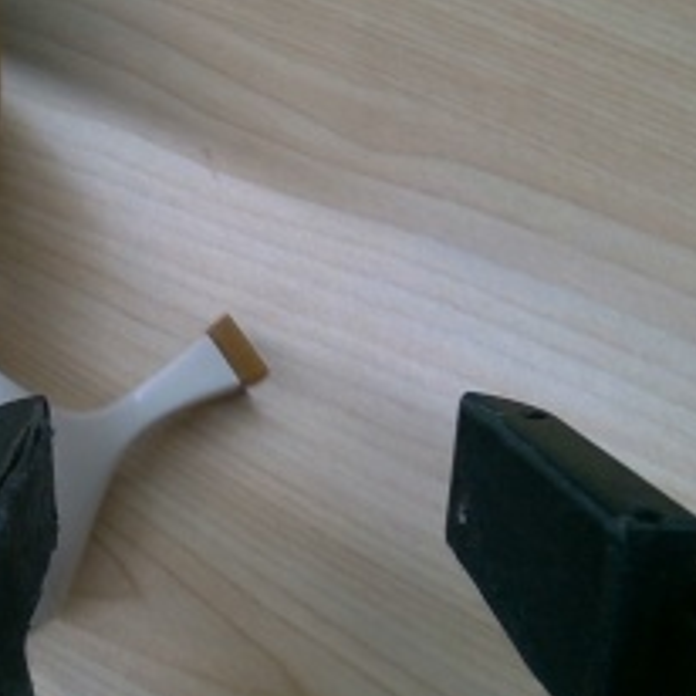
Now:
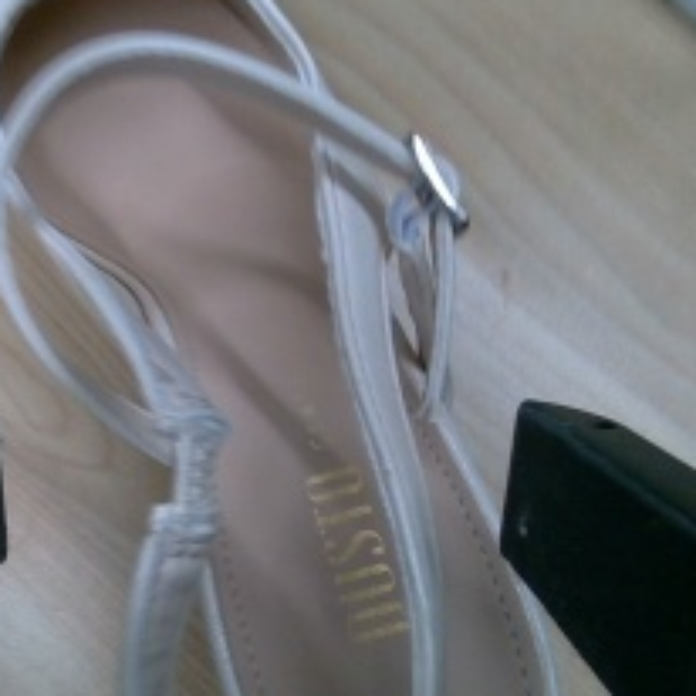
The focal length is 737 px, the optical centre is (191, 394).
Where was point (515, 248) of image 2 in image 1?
[209, 126]
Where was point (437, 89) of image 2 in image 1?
[104, 22]
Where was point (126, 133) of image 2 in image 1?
out of view
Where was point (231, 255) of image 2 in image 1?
out of view
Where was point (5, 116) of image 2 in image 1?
out of view
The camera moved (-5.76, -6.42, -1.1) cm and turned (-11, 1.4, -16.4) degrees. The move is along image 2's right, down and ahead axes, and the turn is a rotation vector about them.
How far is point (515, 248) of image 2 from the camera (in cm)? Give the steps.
Same point in image 1: (209, 126)
Lens distortion: small
Corrected for the turn = (209, 126) rotated by (11, -1.4, 16.4) degrees = (295, -30)
Disparity in y = -30 - 248 = -278 px
Pixels from centre = -30 - 394 = -424 px
Depth = (focal length * move down - pixels from centre * move ahead) / disparity = (737 * (-6.42) - (-424) * (-1.1)) / (-278) = (-4731.54 - 466.4) / (-278) = -5197.94 / (-278) = 18.7 cm
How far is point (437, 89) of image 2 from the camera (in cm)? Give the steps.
Same point in image 1: (104, 22)
Lens distortion: small
Corrected for the turn = (104, 22) rotated by (11, -1.4, 16.4) degrees = (218, -190)
Disparity in y = -190 - 89 = -279 px
Pixels from centre = -190 - 394 = -584 px
Depth = (focal length * move down - pixels from centre * move ahead) / disparity = (737 * (-6.42) - (-584) * (-1.1)) / (-279) = (-4731.54 - 642.4) / (-279) = -5373.94 / (-279) = 19.3 cm
